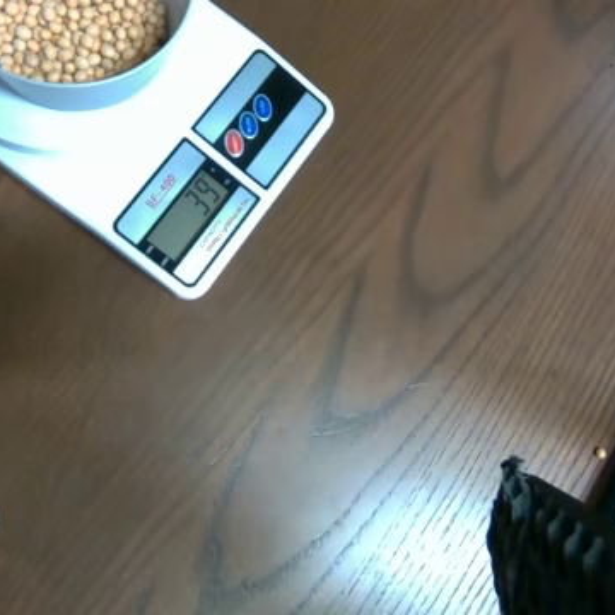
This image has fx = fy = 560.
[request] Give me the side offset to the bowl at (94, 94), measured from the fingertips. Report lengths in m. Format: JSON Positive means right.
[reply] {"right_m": -0.071}
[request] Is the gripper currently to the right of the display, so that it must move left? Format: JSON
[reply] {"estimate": true}
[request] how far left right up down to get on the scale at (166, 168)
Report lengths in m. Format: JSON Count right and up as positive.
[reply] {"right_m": -0.044, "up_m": 0.006}
